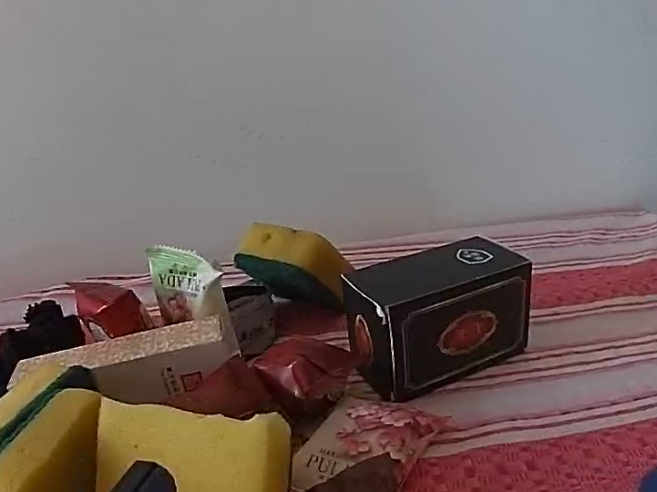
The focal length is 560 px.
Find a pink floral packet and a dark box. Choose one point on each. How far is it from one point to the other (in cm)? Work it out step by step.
Pink floral packet: pixel (355, 460), depth ≈ 22.0 cm
Dark box: pixel (432, 316), depth ≈ 26.5 cm
Gap across the image ≈ 6.6 cm
Depth gap = 26.5 − 22.0 = 4.5 cm
Straight-line distance = √(gap across the image² + depth gap²) = √(6.6² + 4.5²) = 8.0 cm
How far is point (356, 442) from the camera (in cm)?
22.7
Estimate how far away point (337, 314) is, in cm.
36.2
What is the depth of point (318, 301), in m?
0.354
